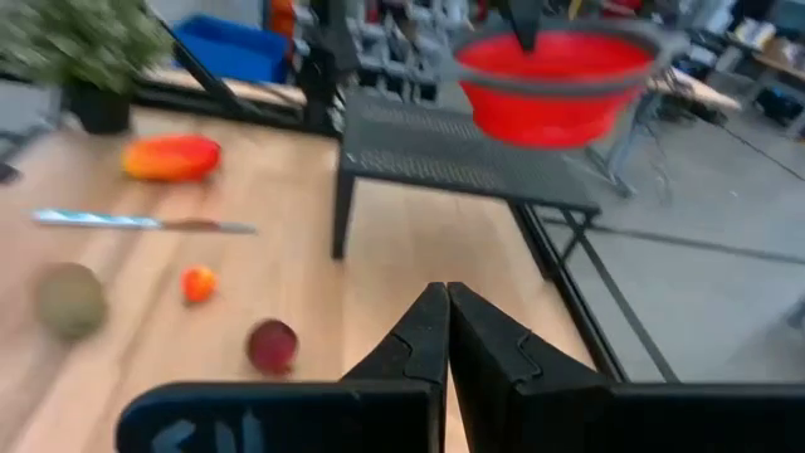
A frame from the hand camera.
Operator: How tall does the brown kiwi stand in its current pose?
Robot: 1.8 inches
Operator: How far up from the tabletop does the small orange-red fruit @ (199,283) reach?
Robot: 0.9 inches
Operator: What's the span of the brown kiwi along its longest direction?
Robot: 2.6 inches
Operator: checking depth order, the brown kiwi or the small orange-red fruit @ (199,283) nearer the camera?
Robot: the brown kiwi
